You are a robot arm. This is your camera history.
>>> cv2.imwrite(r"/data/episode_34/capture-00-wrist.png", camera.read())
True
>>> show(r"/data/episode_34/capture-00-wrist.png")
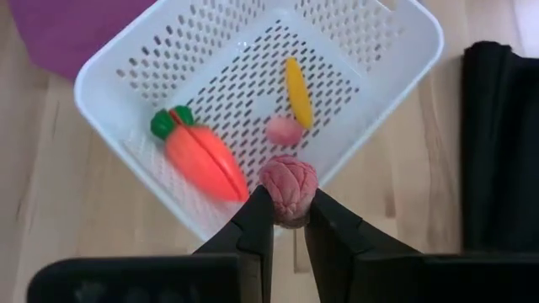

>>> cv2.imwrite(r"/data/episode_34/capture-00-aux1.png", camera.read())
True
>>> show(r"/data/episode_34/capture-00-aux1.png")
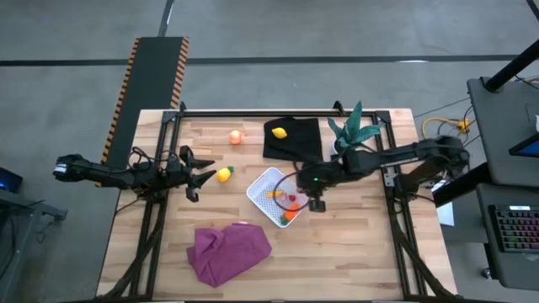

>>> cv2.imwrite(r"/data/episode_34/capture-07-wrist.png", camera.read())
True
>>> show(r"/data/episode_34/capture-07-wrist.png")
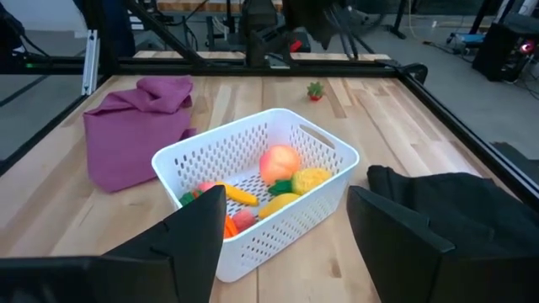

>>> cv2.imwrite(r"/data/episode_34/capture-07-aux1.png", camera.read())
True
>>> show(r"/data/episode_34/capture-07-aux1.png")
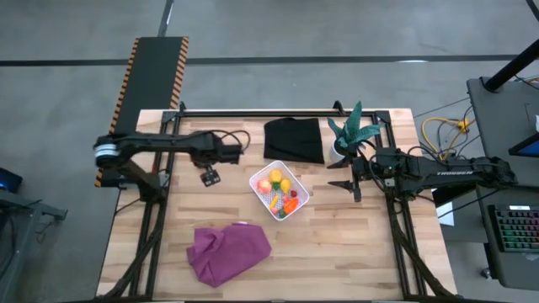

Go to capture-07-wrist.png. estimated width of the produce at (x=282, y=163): 5.6 cm.
